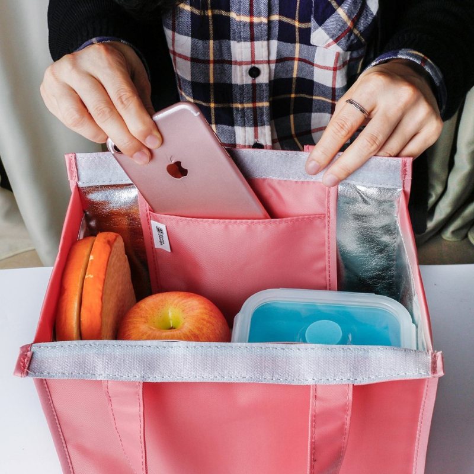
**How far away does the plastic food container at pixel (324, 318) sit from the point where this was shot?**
54.0 cm.

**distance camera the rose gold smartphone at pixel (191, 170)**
52.3 cm.

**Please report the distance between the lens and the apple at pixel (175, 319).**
52.9 cm.

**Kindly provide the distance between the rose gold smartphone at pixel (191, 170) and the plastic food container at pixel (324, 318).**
14.4 cm.

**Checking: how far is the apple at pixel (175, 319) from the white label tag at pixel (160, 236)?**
7.2 cm.

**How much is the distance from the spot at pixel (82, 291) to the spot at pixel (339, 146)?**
20.3 cm.

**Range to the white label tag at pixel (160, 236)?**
56.7 cm.

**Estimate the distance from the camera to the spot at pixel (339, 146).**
52.0 cm.

